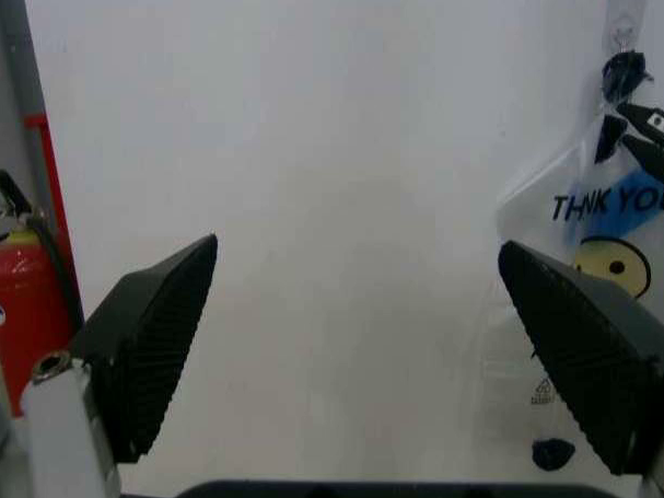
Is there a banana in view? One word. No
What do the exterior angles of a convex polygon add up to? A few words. 360 degrees
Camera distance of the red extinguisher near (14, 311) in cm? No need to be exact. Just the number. 56
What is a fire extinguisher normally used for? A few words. Putting out small fires
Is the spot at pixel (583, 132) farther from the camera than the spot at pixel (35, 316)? no
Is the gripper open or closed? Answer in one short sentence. The gripper is open.
